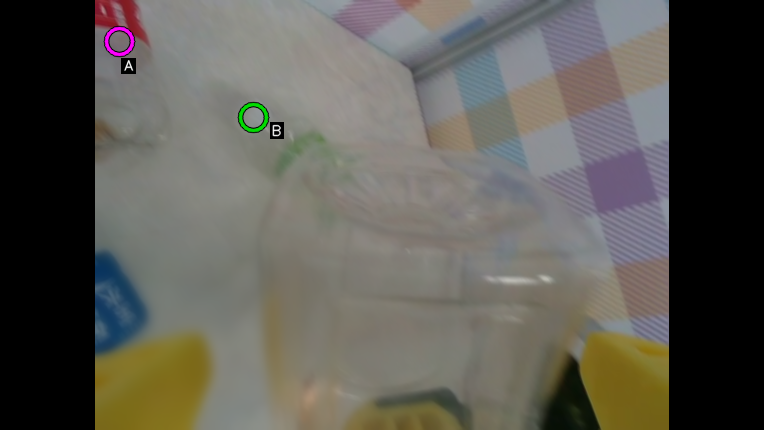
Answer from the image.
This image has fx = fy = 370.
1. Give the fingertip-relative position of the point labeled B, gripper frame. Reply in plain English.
The fingertips need to go 12.3 centimetres left, 0.4 centimetres up and 26.4 centimetres forward.
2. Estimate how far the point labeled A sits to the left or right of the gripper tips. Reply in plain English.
My estimate is 16.9 centimetres left.
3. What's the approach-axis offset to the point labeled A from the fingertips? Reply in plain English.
About 18.3 centimetres, forward only.
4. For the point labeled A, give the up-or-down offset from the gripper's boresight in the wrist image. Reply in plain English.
The point labeled A is 6.8 centimetres up.
